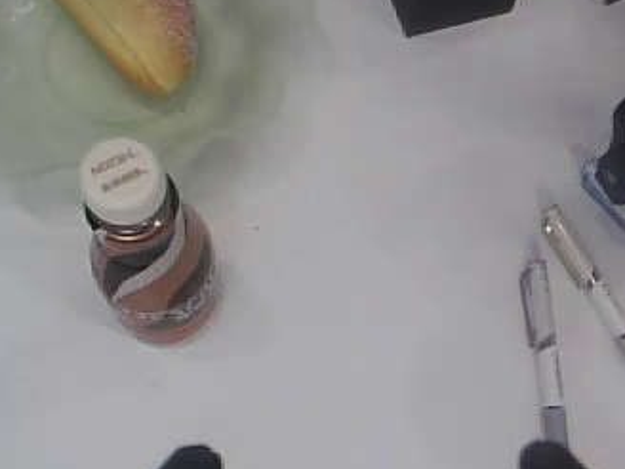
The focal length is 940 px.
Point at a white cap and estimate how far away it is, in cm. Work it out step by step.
Pixel: (124, 182)
Edges: (123, 138), (123, 225)
Span in the image = 225 - 138 = 87 px
True span ≈ 3.4 cm
Distance = focal length * true span / span in the image = 940 * 3.4 / 87 = 36.7 cm
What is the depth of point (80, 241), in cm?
52.3
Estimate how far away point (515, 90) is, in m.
0.57
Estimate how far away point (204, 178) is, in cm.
54.1
